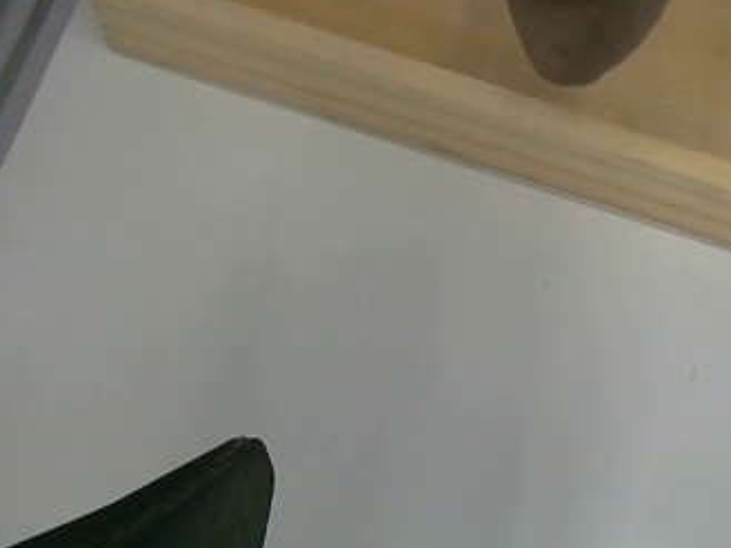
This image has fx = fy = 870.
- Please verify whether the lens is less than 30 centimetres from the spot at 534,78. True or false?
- false
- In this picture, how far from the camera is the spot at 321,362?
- 41 centimetres
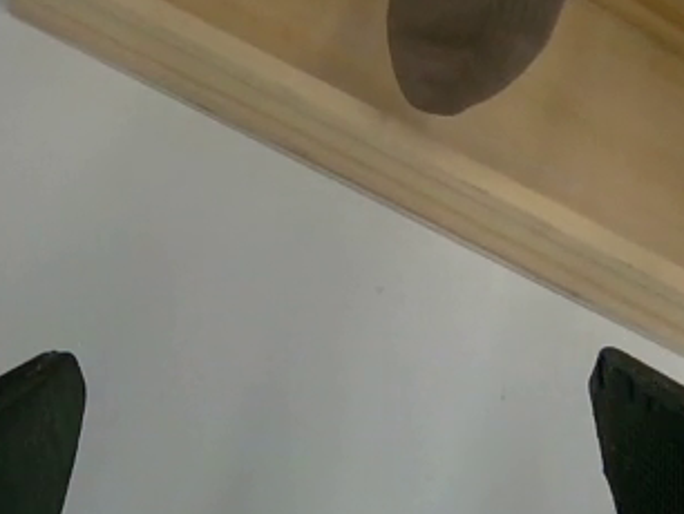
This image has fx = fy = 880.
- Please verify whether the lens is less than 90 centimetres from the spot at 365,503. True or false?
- true
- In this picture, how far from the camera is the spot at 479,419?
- 45 centimetres
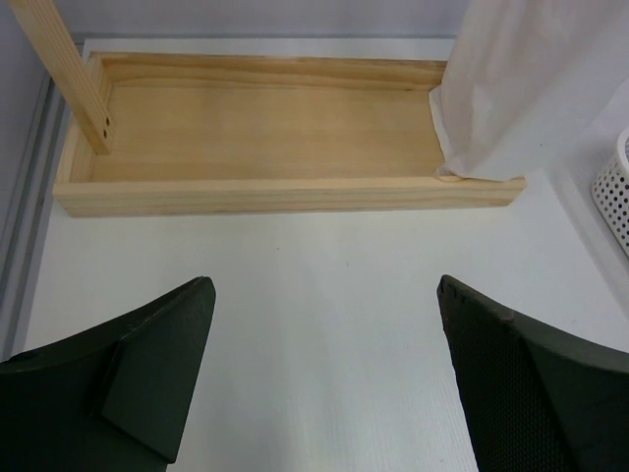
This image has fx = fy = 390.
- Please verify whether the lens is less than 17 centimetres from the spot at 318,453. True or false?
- false
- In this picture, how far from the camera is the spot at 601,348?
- 8 centimetres
